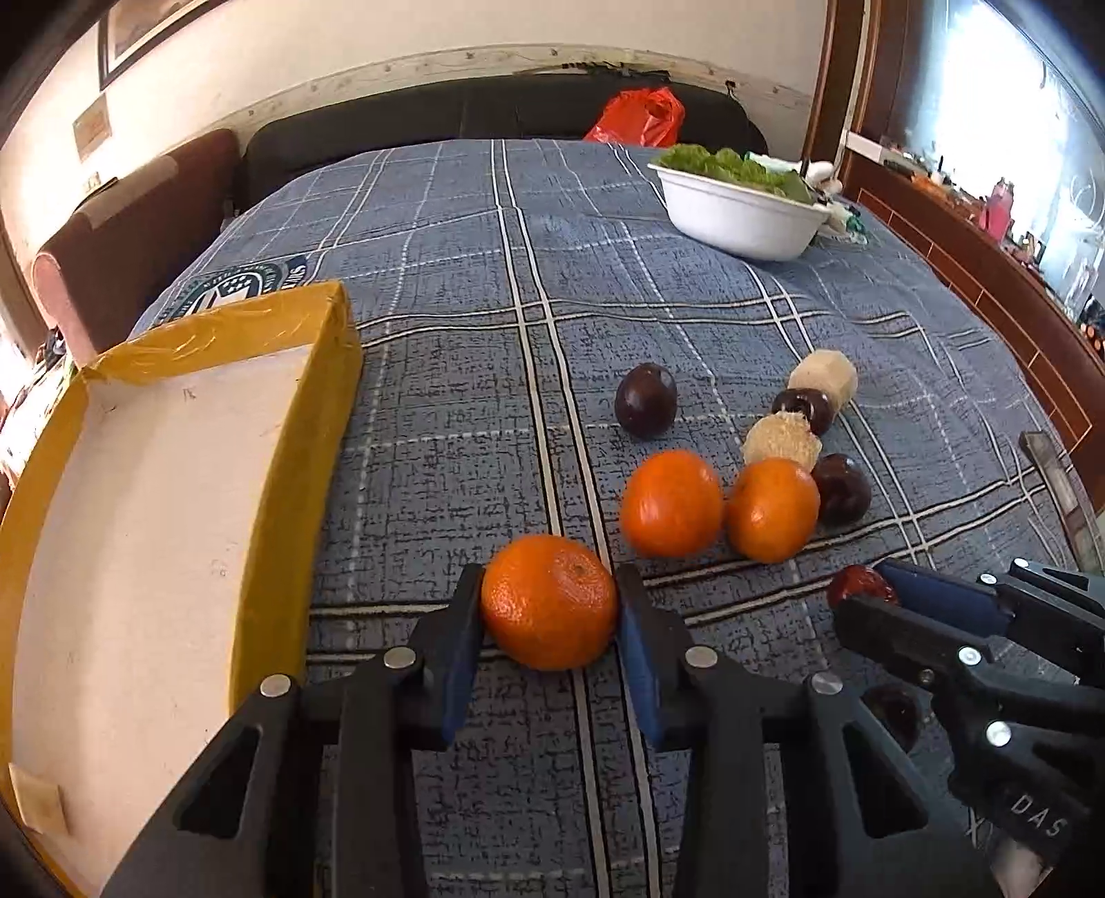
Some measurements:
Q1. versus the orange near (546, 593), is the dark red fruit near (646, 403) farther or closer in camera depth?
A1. farther

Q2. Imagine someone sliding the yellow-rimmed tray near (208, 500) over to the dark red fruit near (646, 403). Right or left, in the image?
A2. right

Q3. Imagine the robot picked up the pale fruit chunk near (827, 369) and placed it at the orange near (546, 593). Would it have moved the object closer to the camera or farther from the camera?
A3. closer

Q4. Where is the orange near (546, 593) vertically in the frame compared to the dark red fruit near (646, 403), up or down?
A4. down

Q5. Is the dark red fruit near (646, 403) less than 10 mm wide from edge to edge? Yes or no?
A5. no

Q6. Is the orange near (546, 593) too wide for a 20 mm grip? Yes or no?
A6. yes

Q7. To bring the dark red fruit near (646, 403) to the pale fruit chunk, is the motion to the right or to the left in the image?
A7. right

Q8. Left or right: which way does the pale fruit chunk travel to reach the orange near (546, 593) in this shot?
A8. left

